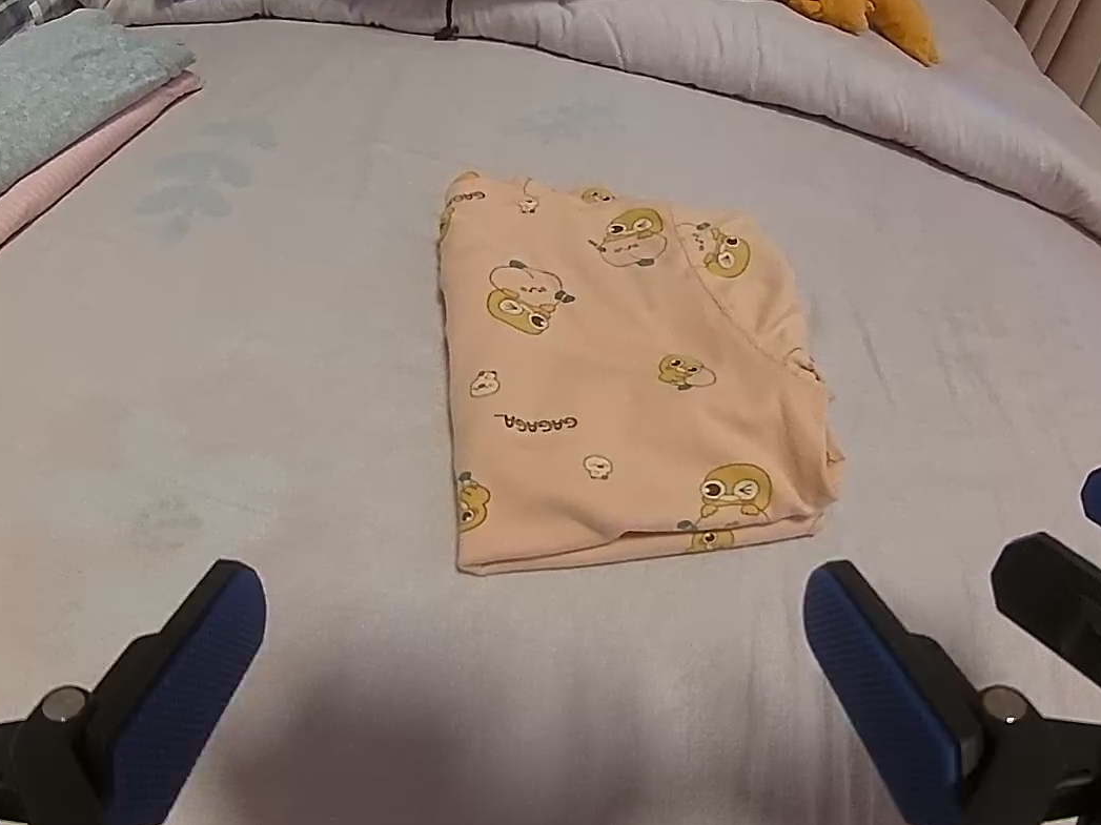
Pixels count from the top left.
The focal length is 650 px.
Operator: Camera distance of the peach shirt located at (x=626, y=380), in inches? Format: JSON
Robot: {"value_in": 11.6}
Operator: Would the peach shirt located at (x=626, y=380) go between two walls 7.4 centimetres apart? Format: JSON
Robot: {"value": false}
